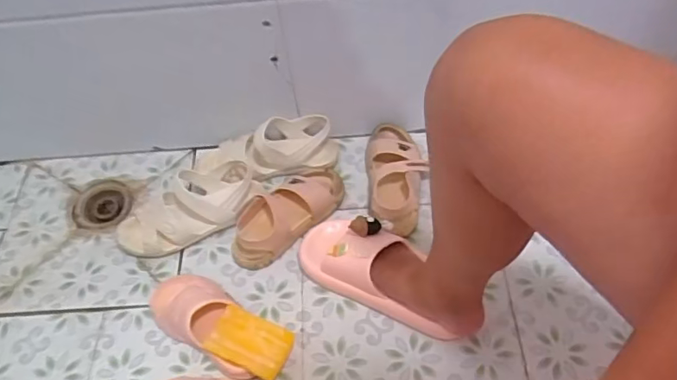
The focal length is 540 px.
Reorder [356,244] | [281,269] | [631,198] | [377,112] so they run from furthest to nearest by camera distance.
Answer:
[377,112], [281,269], [356,244], [631,198]

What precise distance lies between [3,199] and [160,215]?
0.331 m

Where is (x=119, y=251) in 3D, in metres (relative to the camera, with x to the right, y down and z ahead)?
(-0.361, 0.102, 0.895)

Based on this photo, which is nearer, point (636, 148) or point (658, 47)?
point (636, 148)

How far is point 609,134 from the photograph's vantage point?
34.6 centimetres

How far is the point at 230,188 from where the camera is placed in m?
0.912

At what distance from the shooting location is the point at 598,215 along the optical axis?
361 mm

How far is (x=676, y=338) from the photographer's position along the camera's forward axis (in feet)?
1.016

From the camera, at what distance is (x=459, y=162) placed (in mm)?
429

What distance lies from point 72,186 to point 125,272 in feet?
0.777

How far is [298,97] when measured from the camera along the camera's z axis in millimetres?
921

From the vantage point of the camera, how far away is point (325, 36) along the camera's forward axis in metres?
0.805

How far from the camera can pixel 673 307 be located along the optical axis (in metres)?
0.312

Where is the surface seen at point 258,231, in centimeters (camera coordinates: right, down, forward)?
(-13.1, 6.7, 89.1)

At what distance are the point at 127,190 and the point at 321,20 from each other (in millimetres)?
485

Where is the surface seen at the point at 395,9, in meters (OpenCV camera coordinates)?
(0.079, -0.252, 0.757)

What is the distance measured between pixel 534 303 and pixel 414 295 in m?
0.199

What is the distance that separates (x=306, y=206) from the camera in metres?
0.867

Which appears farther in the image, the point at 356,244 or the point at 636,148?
the point at 356,244

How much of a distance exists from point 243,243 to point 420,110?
37.6 centimetres

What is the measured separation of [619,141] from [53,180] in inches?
37.86

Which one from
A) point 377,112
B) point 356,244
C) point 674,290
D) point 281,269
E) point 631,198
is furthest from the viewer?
point 377,112

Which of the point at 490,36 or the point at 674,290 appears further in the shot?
the point at 490,36
